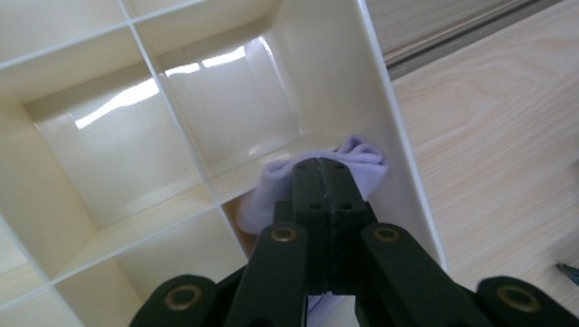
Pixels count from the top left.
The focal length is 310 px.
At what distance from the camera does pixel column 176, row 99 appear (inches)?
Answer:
5.7 in
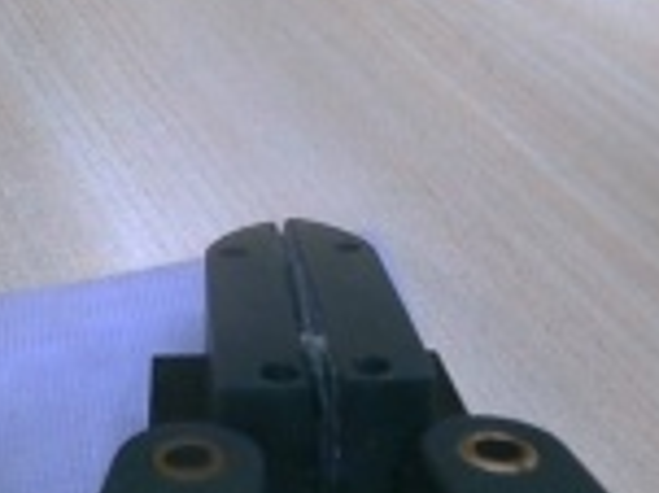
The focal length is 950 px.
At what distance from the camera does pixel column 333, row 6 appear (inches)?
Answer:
6.6 in
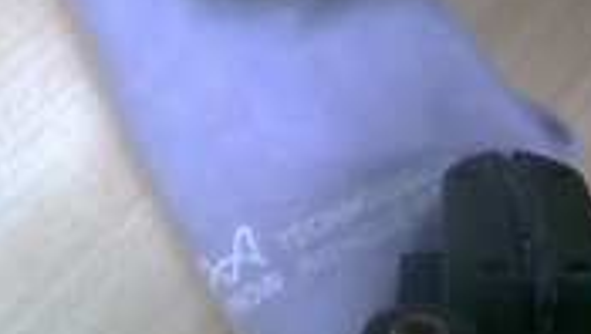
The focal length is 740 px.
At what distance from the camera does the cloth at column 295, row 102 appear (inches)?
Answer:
3.9 in
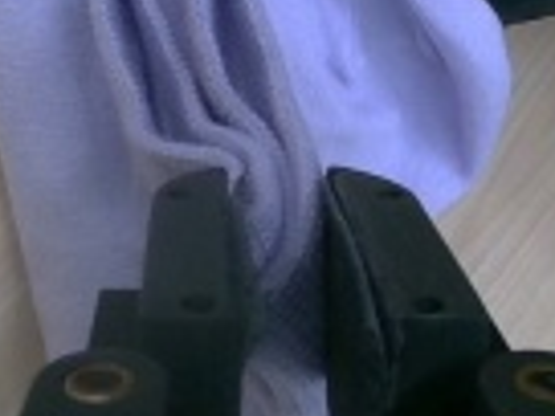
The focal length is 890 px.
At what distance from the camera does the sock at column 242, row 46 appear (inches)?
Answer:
4.3 in
